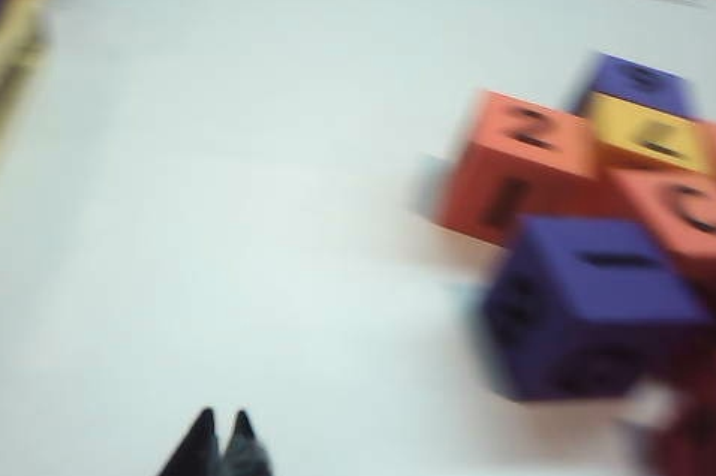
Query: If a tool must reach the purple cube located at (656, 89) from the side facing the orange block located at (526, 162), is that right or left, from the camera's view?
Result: left
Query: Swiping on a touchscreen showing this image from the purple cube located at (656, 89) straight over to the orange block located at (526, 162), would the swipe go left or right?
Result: left
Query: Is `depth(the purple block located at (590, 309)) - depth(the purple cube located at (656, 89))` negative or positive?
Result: negative
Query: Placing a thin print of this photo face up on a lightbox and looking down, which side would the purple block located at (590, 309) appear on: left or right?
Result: right
